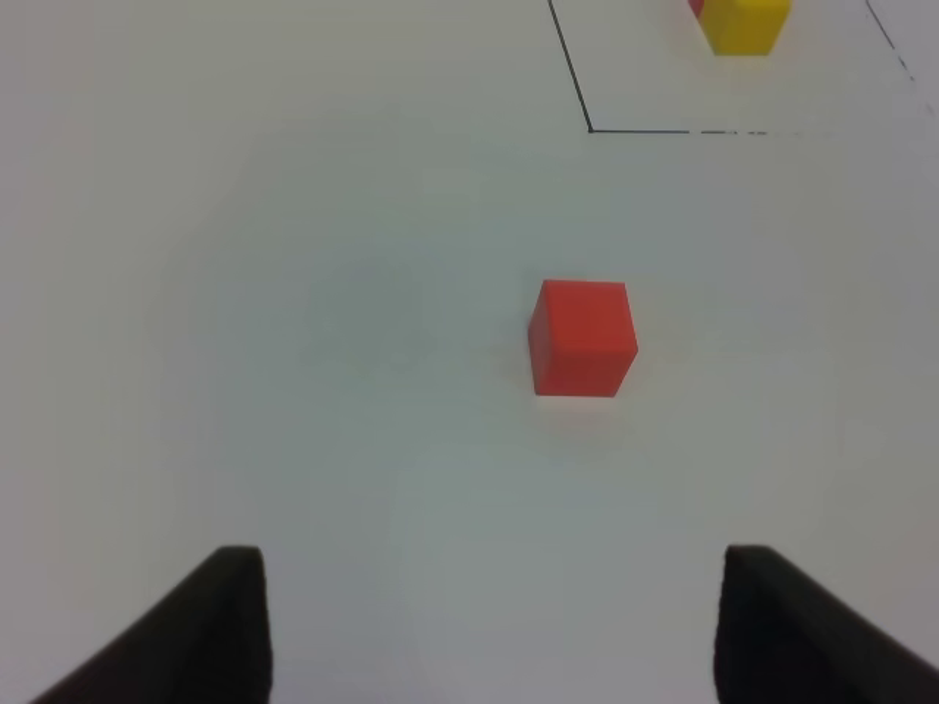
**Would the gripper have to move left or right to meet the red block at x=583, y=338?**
right

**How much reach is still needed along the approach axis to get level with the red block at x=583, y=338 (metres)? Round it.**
about 0.25 m

